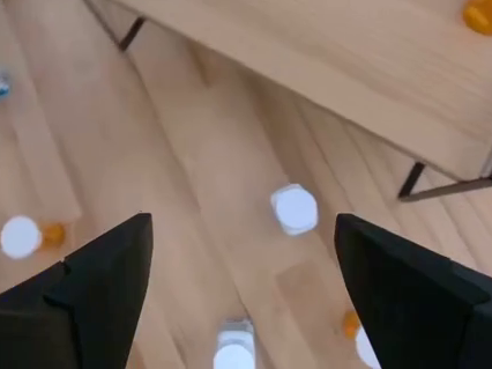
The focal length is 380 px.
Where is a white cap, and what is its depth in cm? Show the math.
Pixel: (20, 234)
Opposite edges: (10, 218), (28, 255)
Size in the image = sqrt((28 - 10)^2 + (255 - 218)^2) = 41 px
Real size ≈ 4.5 cm
Distance from the camera = focal length * real size / size in the image = 380 * 4.5 / 41 = 41.7 cm
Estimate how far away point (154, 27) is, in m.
0.504
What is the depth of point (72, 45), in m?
0.514
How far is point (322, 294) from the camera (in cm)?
42.3
